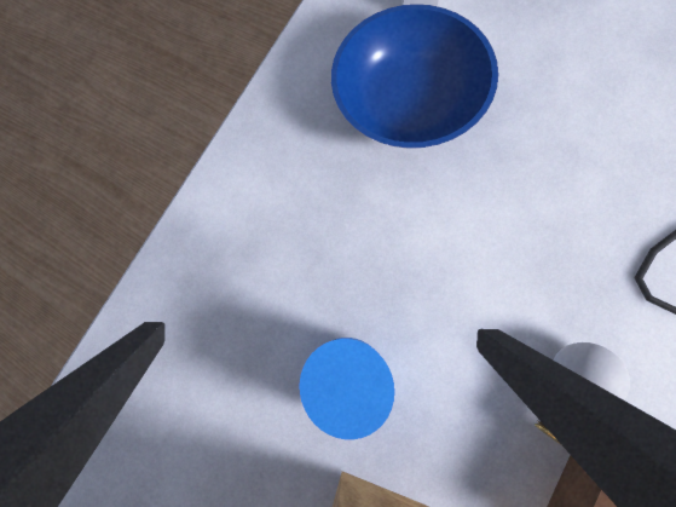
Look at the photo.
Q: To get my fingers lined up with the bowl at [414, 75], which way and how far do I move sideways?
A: Right 5.8 cm.
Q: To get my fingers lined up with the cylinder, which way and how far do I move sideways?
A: Right 1.2 cm.
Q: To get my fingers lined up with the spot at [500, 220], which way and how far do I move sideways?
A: Right 9.5 cm.
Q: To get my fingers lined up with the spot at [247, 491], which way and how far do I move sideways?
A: Left 3.0 cm.
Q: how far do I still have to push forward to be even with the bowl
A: Approx. 11.2 cm.
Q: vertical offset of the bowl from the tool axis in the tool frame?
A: Up 10.5 cm.
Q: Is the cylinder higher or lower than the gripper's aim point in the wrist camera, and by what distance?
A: Down 3.0 cm.
